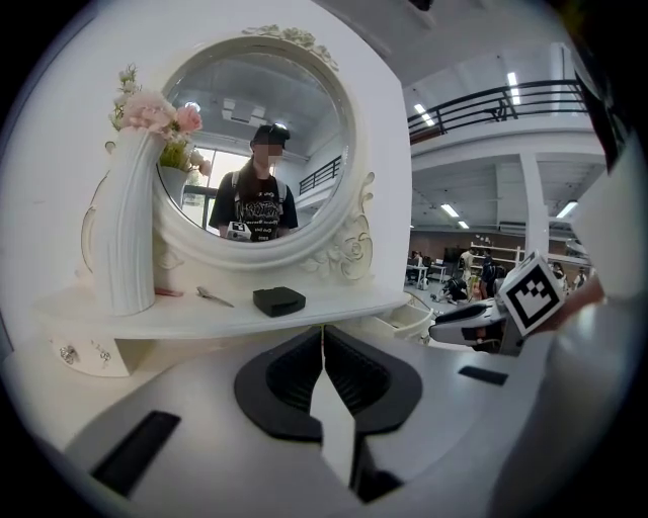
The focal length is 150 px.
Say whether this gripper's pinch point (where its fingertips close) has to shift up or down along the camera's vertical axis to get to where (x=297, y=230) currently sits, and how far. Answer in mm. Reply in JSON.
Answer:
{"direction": "up", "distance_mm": 107}

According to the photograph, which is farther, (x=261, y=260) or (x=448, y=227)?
(x=448, y=227)

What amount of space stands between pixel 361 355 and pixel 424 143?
123.68 inches

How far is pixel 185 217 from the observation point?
0.199m

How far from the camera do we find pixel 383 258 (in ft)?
1.616

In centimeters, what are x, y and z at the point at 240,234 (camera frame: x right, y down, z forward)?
(-15.5, -4.1, 26.7)

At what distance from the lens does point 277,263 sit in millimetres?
283

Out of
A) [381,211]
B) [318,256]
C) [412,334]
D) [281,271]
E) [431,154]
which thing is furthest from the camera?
[431,154]

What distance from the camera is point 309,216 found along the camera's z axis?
0.334 metres

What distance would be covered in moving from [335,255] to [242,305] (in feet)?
0.755

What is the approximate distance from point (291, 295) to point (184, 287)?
192mm

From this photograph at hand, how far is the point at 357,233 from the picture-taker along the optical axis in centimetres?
39.8

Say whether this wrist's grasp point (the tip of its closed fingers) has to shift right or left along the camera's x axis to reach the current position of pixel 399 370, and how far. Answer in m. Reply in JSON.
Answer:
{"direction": "right", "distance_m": 0.026}

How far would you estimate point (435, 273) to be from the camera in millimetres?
5143

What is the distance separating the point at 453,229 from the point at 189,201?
6.241 metres

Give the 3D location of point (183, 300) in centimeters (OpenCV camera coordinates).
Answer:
(-22.1, 7.2, 18.8)

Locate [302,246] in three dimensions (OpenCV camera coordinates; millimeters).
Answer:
(-41, -19, 303)

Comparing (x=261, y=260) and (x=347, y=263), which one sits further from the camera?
(x=347, y=263)

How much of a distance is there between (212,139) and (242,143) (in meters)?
0.064

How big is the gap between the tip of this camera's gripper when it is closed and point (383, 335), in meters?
0.181

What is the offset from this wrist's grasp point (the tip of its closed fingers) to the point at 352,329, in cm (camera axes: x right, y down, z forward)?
(5.3, 9.5, 17.8)

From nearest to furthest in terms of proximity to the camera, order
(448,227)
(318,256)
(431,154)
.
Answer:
(318,256) < (431,154) < (448,227)

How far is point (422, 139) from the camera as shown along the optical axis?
2.150 meters

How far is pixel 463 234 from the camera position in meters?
4.029

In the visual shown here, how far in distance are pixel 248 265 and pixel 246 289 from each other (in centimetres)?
5.1

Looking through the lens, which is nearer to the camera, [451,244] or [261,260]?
[261,260]

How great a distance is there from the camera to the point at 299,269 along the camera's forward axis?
32.4 centimetres
